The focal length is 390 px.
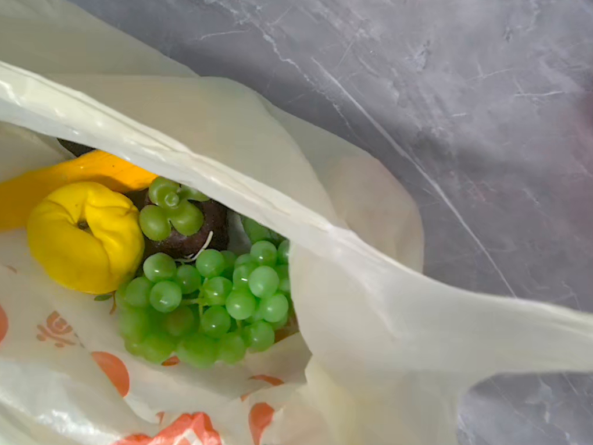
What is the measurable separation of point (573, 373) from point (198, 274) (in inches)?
11.37

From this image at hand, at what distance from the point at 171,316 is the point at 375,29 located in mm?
306

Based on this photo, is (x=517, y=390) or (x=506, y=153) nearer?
(x=517, y=390)

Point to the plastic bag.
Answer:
(354, 314)

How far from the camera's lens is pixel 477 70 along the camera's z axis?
369 millimetres

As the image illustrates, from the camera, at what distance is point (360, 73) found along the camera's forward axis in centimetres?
36.8

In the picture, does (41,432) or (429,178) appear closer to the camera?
(41,432)

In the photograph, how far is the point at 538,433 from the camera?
0.859ft

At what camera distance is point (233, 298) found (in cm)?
24.4

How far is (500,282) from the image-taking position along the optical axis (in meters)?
0.301

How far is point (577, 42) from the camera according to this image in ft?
1.254

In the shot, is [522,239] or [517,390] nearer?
[517,390]

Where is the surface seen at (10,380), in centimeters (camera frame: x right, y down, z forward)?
(-10.8, 5.7, 15.6)

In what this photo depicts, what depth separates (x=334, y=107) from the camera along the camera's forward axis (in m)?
0.356

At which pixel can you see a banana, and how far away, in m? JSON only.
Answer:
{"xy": [17, 199], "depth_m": 0.271}

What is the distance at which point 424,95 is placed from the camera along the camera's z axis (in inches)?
14.17

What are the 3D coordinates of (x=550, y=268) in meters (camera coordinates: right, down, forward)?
(0.213, 0.036, 0.304)

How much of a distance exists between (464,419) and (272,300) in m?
0.165

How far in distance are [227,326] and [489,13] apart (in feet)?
1.242
